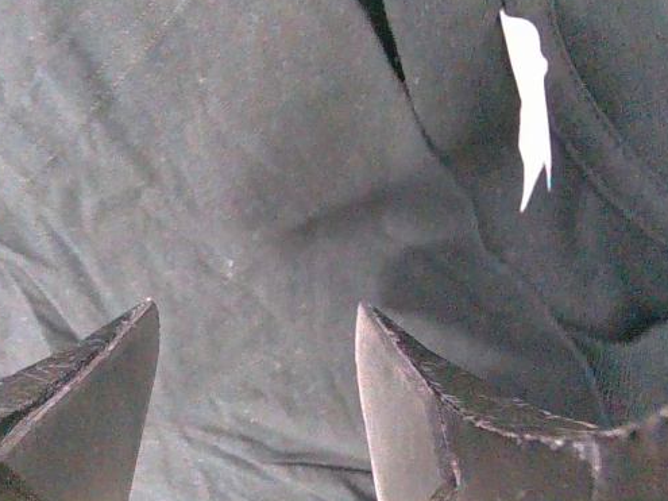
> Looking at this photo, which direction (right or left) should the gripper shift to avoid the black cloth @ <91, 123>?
right
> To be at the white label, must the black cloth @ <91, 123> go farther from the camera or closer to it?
closer
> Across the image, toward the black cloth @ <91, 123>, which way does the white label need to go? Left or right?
left
